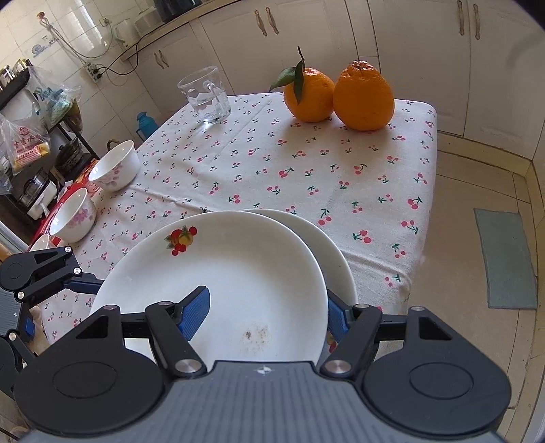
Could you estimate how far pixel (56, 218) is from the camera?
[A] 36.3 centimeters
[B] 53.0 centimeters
A
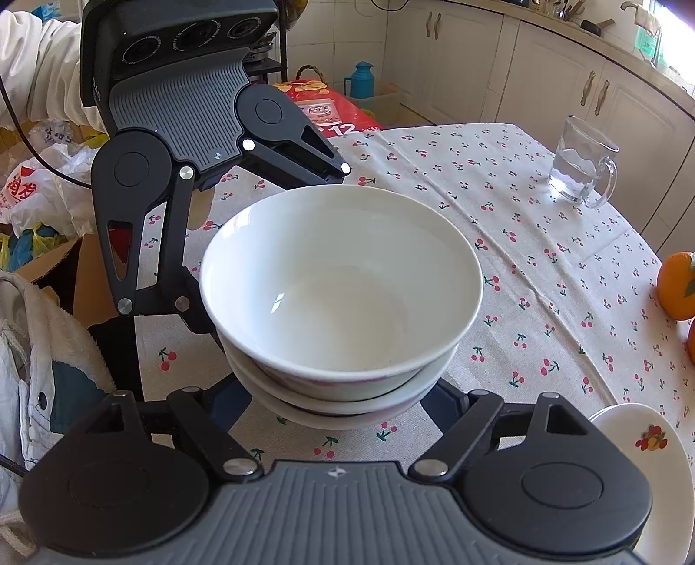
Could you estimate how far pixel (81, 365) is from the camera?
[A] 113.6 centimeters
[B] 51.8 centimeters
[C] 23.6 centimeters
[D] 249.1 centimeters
C
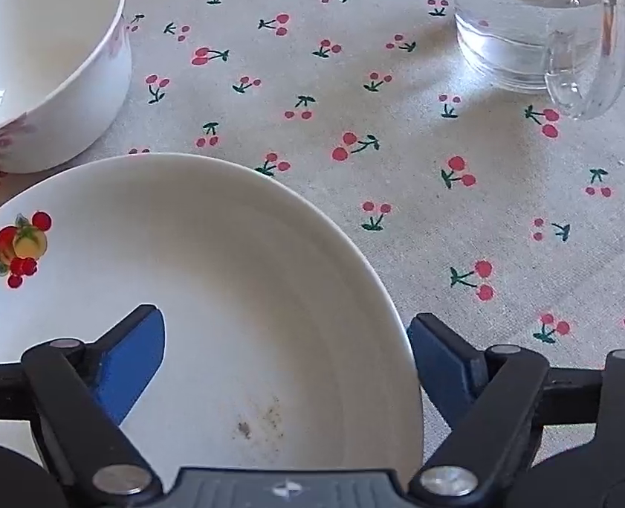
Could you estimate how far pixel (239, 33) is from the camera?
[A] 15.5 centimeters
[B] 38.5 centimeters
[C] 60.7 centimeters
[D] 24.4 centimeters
D
